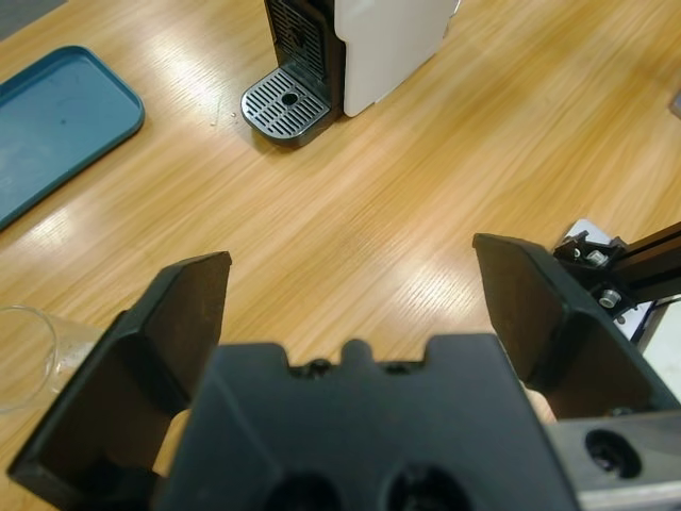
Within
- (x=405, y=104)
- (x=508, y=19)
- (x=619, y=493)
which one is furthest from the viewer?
(x=508, y=19)

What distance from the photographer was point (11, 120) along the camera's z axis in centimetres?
34.9

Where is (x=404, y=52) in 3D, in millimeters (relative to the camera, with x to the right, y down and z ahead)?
(65, -255, 360)

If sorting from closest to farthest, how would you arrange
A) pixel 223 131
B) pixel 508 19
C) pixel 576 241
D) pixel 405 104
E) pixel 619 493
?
pixel 619 493, pixel 576 241, pixel 223 131, pixel 405 104, pixel 508 19

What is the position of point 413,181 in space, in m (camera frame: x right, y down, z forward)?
(0.076, -0.109, 0.365)

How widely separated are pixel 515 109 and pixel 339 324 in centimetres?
35.8

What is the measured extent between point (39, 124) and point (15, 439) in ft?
1.099

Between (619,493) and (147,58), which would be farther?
(147,58)

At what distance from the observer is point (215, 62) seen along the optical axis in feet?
1.293

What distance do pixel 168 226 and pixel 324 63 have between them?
226 mm

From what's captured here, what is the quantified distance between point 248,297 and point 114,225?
161 mm

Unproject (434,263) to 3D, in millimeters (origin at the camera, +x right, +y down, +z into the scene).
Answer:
(93, -13, 338)

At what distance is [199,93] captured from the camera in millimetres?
379

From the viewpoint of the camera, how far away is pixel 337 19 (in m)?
0.257

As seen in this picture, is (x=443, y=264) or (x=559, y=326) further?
(x=443, y=264)

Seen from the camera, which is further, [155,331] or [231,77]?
[231,77]

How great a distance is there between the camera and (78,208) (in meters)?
0.328

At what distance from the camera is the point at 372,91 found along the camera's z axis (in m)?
0.369

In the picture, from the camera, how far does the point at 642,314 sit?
325mm

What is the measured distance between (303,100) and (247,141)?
3.11 inches

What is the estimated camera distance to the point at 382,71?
35.4 cm

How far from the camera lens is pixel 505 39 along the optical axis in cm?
44.2

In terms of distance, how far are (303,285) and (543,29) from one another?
517 mm
